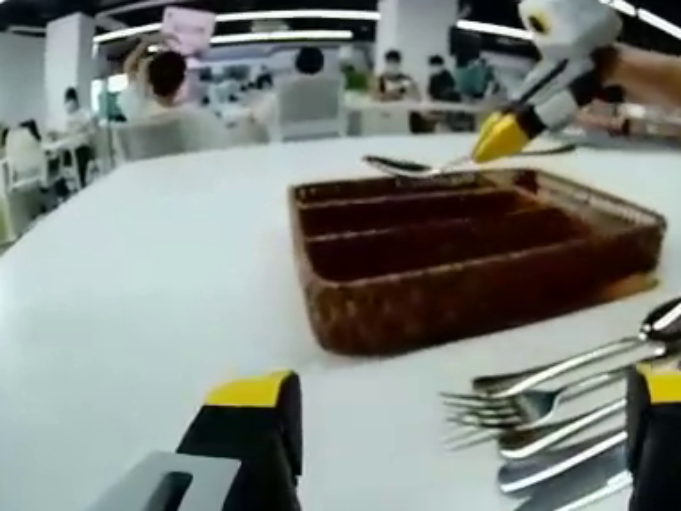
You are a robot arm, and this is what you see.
The point at x=544, y=460: more than 30 cm from the lens or not?
A. No
B. Yes
A
Please estimate how far the point at x=227, y=15 lies from the point at x=181, y=120.
A. 163 cm
B. 340 cm
B
The point at x=424, y=190 and the point at x=181, y=120: which is further from the camera?
A. the point at x=424, y=190
B. the point at x=181, y=120
B
depth from camera for the point at x=208, y=336
A. 26 cm
B. 39 cm
A
Which is at a greater distance from the camera, the point at x=227, y=15 or the point at x=179, y=83?
A. the point at x=227, y=15
B. the point at x=179, y=83
A
